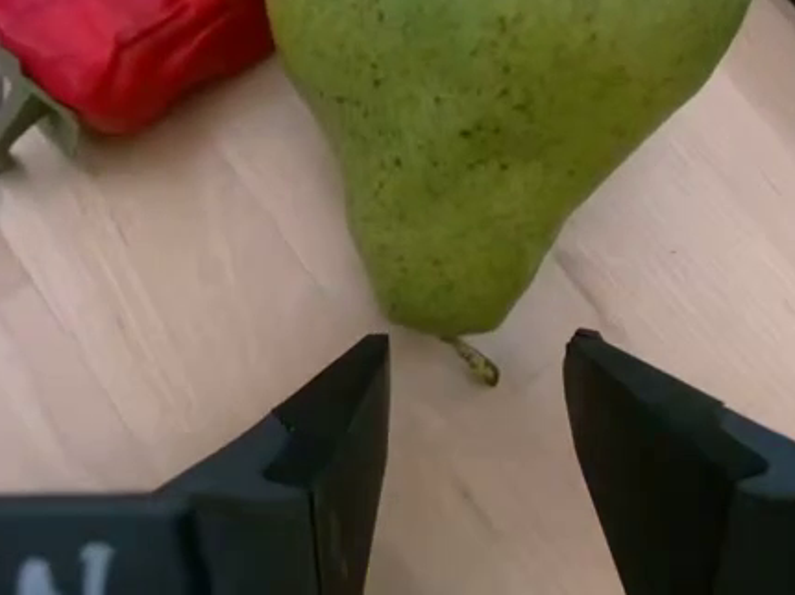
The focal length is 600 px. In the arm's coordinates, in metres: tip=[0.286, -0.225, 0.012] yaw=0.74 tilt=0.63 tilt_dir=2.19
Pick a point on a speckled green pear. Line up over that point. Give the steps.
Speckled green pear: at (498, 106)
Going straight down, the gripper lands at: (468, 375)
Error right in the picture: about -0.004 m
Error up in the picture: about 0.035 m
Picture right, in the arm's axes = (cos(yaw), sin(yaw)) = (cos(0.74), sin(0.74)) = (0.738, 0.674)
Picture up, in the arm's axes = (-sin(yaw), cos(yaw)) = (-0.674, 0.738)
Move = error right * picture right + error up * picture up = -0.004 * (0.738, 0.674) + 0.035 * (-0.674, 0.738) = (-0.027, 0.023) m
Goal = tip + move = (0.286, -0.225) + (-0.027, 0.023) = (0.259, -0.202) m
Distance to move = sqrt((-0.027)^2 + 0.023^2) = 0.035 m
Lined up before moving (within 0.02 m)? 0.035 >= 0.02, so no
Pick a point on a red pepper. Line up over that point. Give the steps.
Red pepper: at (117, 23)
Going straight down, the gripper lands at: (468, 375)
Error right in the picture: about -0.072 m
Error up in the picture: about 0.063 m
Picture right, in the arm's axes = (cos(yaw), sin(yaw)) = (cos(0.74), sin(0.74)) = (0.738, 0.674)
Picture up, in the arm's axes = (-sin(yaw), cos(yaw)) = (-0.674, 0.738)
Move = error right * picture right + error up * picture up = -0.072 * (0.738, 0.674) + 0.063 * (-0.674, 0.738) = (-0.096, -0.002) m
Goal = tip + move = (0.286, -0.225) + (-0.096, -0.002) = (0.190, -0.227) m
Distance to move = sqrt((-0.096)^2 + (-0.002)^2) = 0.096 m
Lined up before moving (within 0.02 m)? 0.096 >= 0.02, so no
